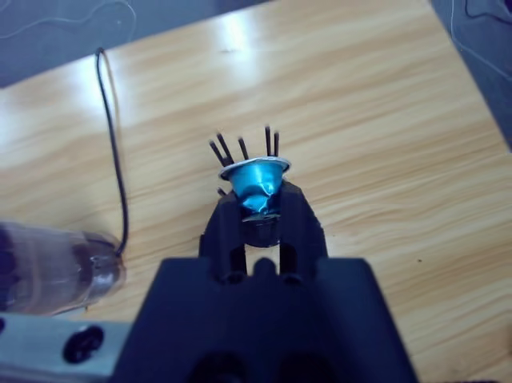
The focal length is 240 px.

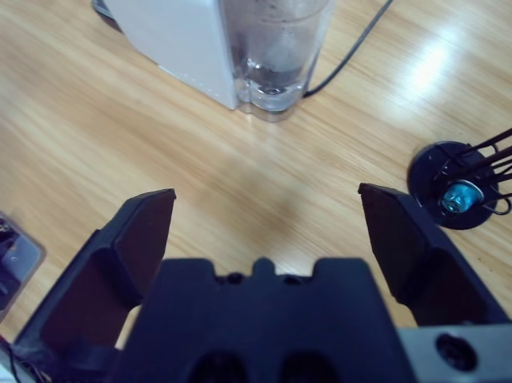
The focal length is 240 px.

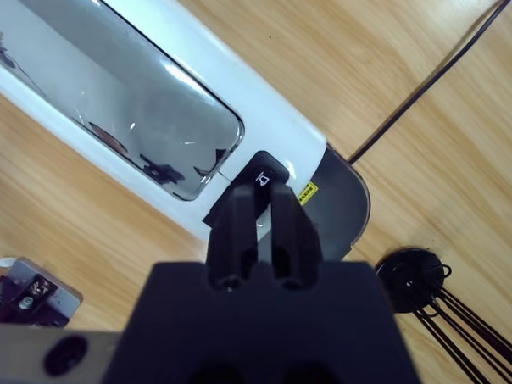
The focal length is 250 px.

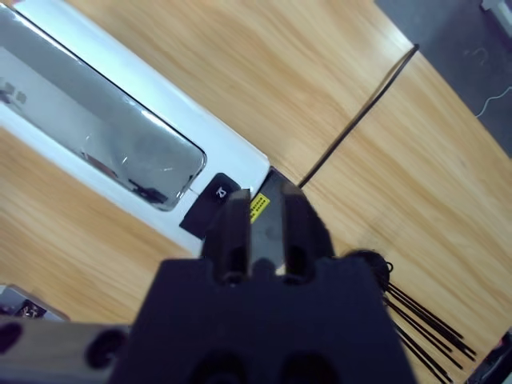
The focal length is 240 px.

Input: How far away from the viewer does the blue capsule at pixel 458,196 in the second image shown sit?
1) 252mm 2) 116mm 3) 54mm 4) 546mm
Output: 1
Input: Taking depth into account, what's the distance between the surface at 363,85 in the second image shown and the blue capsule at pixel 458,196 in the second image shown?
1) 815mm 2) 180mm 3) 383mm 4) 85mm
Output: 2
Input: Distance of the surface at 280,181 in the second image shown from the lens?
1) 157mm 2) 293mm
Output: 2
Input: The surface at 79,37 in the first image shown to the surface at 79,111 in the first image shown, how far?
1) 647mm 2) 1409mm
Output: 2
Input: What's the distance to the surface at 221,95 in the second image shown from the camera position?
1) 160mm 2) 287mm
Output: 2
